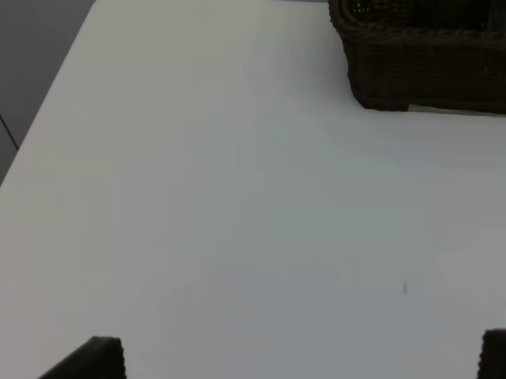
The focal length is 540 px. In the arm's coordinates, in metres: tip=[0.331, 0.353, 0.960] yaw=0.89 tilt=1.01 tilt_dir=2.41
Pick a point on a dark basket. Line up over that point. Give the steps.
Dark basket: pixel (443, 63)
Going straight down, the gripper lands: below the picture
Error right in the picture ~ 0.148 m
Error up in the picture ~ 0.329 m
Picture right, in the arm's axes = (cos(yaw), sin(yaw)) = (cos(0.89), sin(0.89)) = (0.629, 0.777)
Picture up, in the arm's axes = (-sin(yaw), cos(yaw)) = (-0.777, 0.629)
Move = error right * picture right + error up * picture up = 0.148 * (0.629, 0.777) + 0.329 * (-0.777, 0.629) = (-0.163, 0.322) m
New position = tip + move = (0.331, 0.353) + (-0.163, 0.322) = (0.168, 0.675) m
Distance to move = sqrt((-0.163)**2 + 0.322**2) = 0.361 m
Lined up before moving (within 0.02 m)? 0.361 >= 0.02, so no
